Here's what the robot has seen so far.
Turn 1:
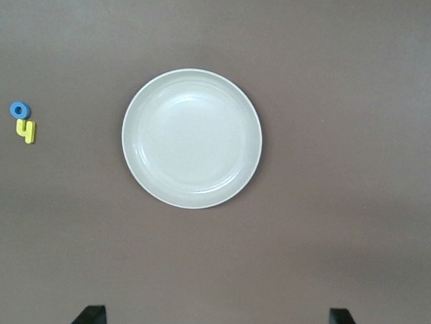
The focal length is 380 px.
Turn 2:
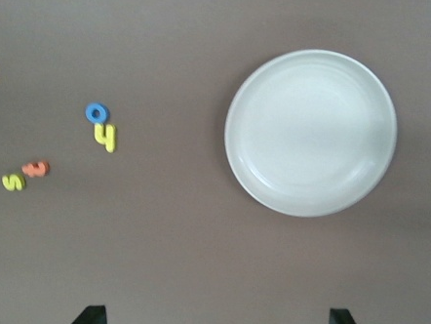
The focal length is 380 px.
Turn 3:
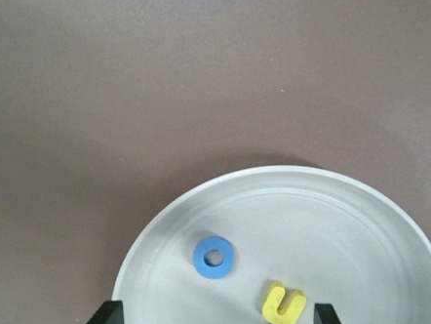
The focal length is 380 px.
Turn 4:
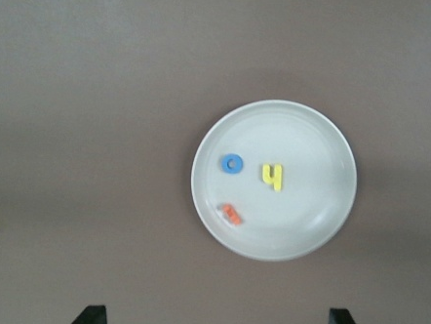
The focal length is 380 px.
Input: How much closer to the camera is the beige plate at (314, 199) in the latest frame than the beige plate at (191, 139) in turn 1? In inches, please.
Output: 3.6 in.
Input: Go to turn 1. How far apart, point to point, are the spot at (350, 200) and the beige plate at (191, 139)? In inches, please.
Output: 10.1 in.
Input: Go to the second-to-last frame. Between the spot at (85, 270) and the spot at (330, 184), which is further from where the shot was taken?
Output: The spot at (85, 270).
